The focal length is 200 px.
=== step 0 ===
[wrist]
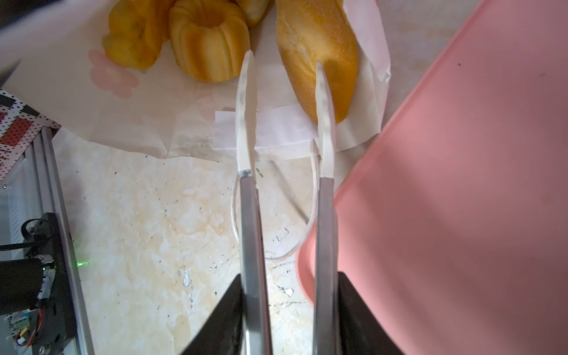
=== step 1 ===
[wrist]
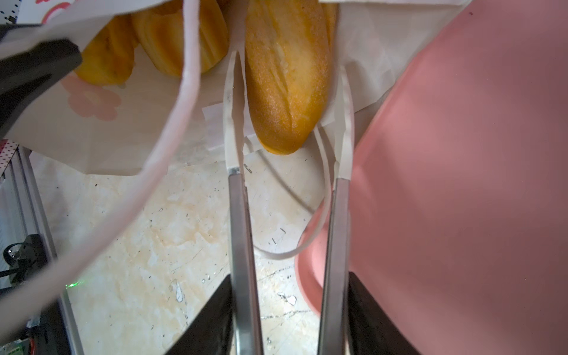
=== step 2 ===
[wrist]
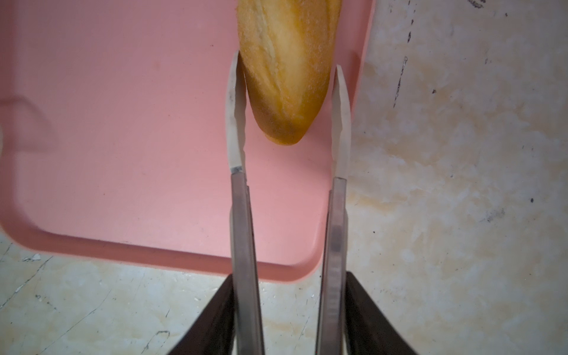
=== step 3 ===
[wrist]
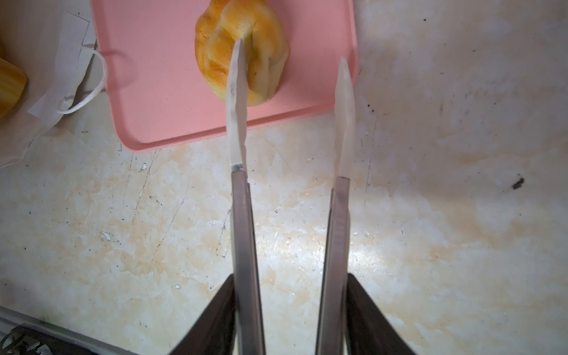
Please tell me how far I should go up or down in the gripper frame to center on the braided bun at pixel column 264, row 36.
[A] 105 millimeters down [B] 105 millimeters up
[B]
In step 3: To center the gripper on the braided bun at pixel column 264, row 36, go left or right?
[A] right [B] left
[B]
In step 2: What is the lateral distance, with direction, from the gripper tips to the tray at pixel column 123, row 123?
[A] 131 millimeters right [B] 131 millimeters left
[B]
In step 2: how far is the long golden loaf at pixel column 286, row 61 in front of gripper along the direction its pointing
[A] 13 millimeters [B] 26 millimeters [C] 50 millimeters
[C]
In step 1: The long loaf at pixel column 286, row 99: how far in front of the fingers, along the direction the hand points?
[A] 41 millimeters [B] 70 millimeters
[B]
